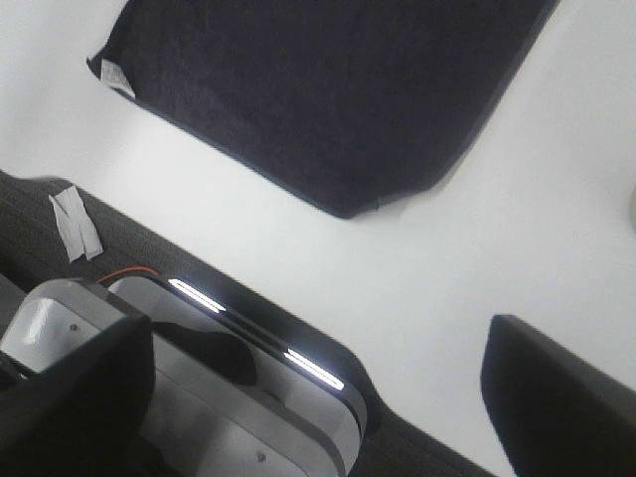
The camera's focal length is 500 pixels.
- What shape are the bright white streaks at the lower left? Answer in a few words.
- Long, thin, straight bars
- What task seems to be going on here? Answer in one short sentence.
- The robot seems to be handling or folding a dark cloth on a white table.
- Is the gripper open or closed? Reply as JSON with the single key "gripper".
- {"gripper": "open"}
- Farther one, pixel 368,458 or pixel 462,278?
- The farther one is pixel 368,458.
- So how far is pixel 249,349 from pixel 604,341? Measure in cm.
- roughly 59.7 cm
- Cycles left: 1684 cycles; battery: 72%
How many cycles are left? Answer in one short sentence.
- There are 1684 cycles left.
